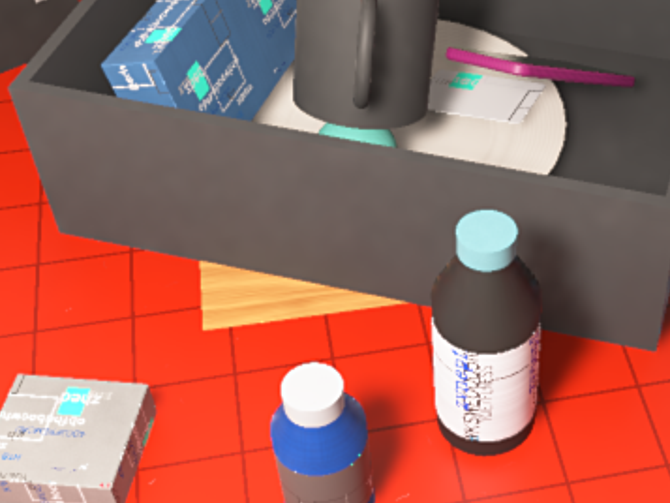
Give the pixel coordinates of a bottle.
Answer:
(487,338)

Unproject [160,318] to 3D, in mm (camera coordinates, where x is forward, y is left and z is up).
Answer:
(793, 107, -42)

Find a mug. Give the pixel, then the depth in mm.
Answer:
(365, 21), 736 mm

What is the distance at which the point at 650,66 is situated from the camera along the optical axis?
93.0 centimetres

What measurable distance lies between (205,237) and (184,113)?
96mm

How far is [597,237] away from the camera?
688 mm

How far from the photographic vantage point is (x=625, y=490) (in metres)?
0.670

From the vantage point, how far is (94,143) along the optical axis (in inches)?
30.68

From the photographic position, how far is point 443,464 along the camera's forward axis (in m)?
0.695

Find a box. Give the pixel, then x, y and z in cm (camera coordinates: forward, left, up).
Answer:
(66, 445), at (69.6, 14.4, -10.6)

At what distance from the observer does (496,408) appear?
0.664 metres

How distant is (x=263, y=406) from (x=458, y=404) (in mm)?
127

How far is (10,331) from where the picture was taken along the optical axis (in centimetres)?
79.6

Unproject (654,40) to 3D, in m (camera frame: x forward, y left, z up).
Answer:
(0.928, -0.242, 0.162)

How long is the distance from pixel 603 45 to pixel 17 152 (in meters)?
0.438

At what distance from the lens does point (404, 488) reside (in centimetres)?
68.6
